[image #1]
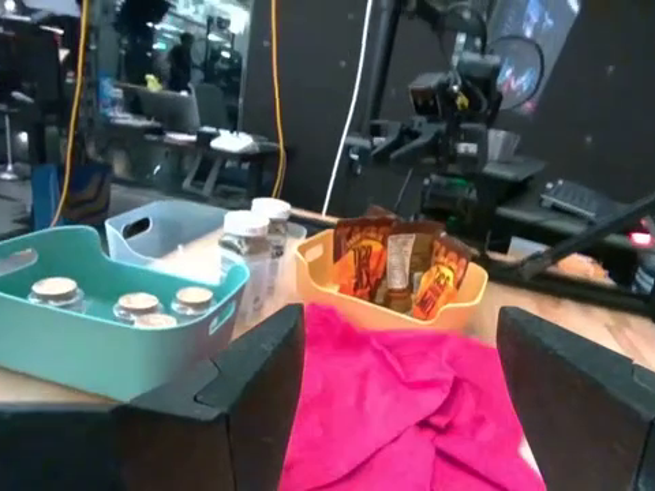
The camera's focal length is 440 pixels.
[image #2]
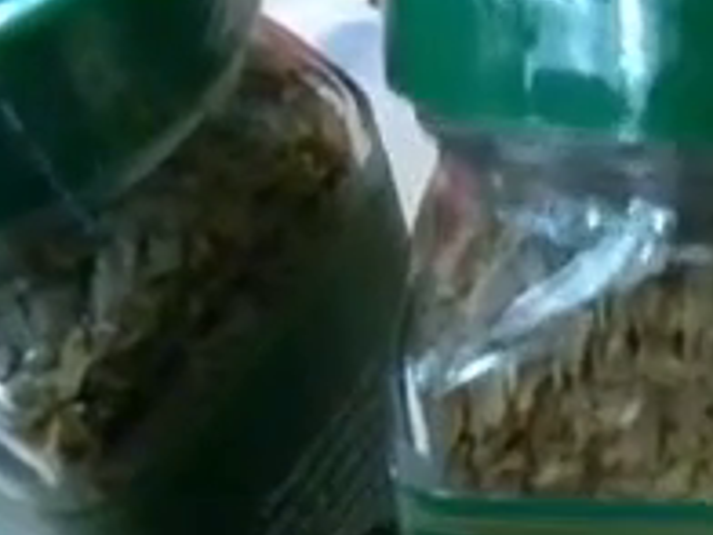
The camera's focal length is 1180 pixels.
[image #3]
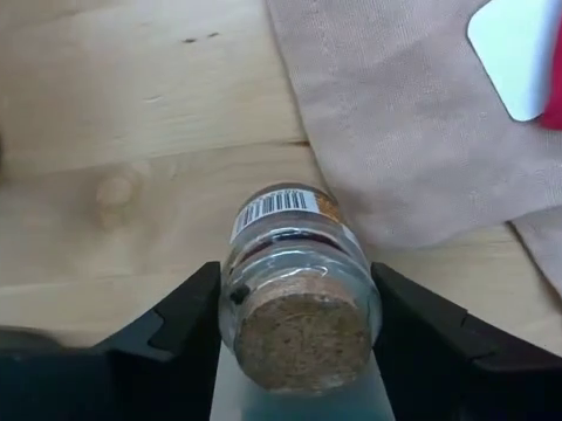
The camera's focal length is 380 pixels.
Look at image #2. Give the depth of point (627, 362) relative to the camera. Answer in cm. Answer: About 6.6cm.
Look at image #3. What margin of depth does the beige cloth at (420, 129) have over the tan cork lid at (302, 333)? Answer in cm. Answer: 3.8cm.
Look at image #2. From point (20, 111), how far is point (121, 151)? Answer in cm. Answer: Roughly 0.8cm in a straight line.
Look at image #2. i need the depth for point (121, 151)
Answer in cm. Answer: I'd say 8.1cm.
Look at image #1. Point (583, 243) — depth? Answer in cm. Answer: Roughly 64.4cm.
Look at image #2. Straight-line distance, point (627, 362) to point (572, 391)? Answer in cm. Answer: They're about 0.4cm apart.
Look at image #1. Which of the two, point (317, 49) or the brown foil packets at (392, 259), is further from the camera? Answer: I'd go with point (317, 49).
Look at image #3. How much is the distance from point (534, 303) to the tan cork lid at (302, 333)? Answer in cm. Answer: Just about 11.1cm.
